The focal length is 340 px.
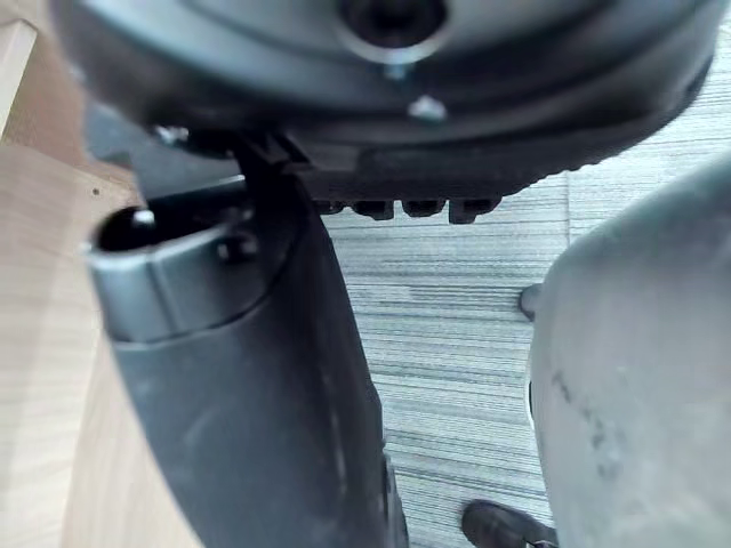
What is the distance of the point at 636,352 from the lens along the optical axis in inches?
3.66

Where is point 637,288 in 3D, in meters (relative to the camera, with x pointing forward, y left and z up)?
(0.100, -0.077, -0.002)

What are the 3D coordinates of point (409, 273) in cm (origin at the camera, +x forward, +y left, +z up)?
(67.7, -7.1, 1.5)

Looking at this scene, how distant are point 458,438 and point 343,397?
608 millimetres

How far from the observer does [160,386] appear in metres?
0.05

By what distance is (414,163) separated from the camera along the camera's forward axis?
0.205 ft

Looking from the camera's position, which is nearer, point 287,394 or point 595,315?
point 287,394

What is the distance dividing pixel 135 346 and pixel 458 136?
56 millimetres

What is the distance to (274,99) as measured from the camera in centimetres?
4.5

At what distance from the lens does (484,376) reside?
1.963 ft

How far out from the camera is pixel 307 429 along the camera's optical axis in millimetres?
54

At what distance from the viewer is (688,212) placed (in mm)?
100

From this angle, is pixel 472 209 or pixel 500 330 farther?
pixel 500 330

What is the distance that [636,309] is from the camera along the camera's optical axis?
3.83 inches

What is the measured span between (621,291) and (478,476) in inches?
22.83

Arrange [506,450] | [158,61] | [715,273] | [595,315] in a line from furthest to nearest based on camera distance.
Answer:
[506,450]
[595,315]
[715,273]
[158,61]

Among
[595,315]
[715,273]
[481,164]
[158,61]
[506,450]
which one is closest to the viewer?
[158,61]

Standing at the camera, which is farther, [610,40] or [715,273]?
[715,273]

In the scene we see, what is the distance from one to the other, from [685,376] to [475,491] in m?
0.60

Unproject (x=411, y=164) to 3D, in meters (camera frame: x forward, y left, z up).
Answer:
(0.063, -0.007, 0.021)

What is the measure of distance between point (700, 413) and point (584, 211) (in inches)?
23.93

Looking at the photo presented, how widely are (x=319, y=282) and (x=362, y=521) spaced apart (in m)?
0.05

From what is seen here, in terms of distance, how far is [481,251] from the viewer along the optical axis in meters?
0.64
